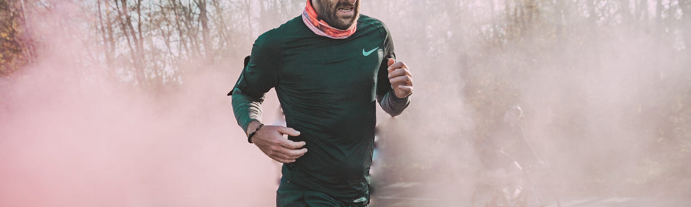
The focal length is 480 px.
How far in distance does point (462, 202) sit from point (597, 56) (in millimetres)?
5060

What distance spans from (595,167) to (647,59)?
255 cm

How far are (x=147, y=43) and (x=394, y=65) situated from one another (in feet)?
41.8

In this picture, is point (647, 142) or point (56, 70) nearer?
point (647, 142)

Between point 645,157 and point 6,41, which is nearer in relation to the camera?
point 645,157

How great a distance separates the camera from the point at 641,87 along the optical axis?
9.92 m

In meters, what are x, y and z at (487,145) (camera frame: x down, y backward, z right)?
(0.57, -6.44, 1.89)

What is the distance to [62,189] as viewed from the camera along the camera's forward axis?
11.2 m

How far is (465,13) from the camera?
489 inches

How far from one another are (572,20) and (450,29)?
2.81 metres

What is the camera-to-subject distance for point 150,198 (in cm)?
1094

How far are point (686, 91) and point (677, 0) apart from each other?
2.89 meters

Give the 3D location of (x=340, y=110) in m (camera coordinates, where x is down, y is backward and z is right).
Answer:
(0.02, -1.77, -0.02)

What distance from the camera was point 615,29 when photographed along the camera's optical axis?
35.2 ft

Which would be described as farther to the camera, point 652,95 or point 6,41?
point 6,41

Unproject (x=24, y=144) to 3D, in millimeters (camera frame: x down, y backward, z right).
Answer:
(989, -11586, -7687)

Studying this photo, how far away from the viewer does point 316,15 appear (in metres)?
1.84

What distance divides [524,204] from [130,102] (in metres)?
10.4

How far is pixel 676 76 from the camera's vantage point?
9727mm

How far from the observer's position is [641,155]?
9688 millimetres

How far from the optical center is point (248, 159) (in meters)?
12.2
